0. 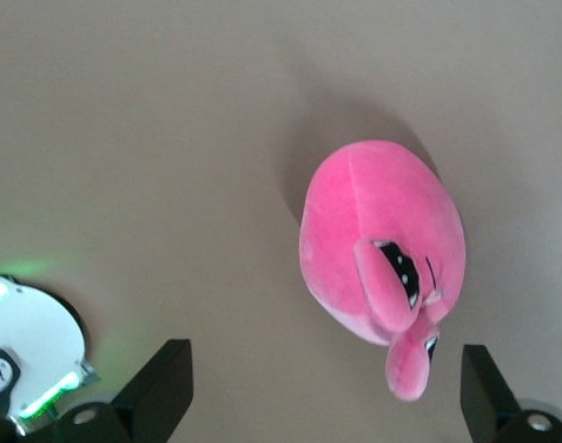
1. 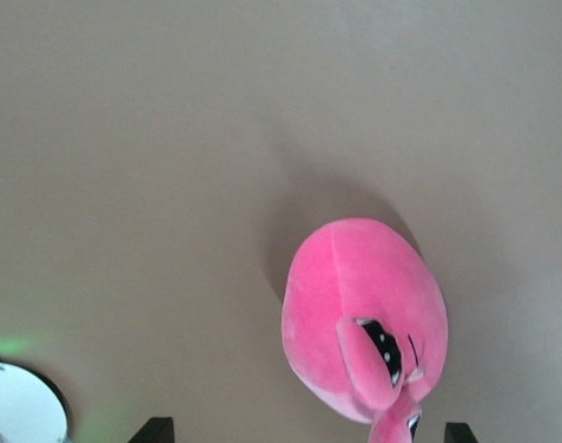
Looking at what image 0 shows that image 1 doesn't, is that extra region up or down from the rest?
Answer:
down
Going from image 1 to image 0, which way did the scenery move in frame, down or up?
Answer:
up
